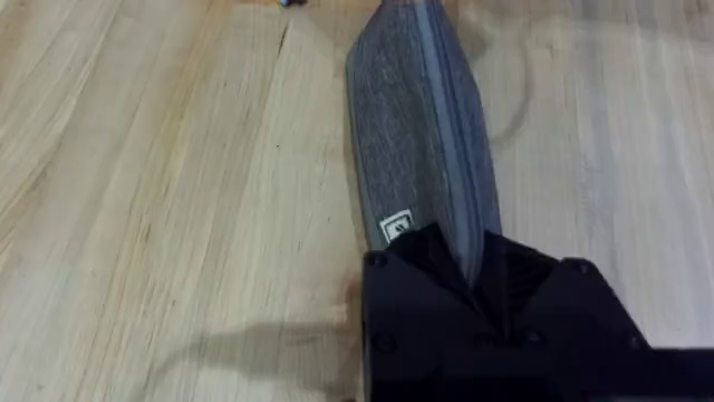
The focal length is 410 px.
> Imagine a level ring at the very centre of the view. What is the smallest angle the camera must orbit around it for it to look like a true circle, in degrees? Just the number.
21
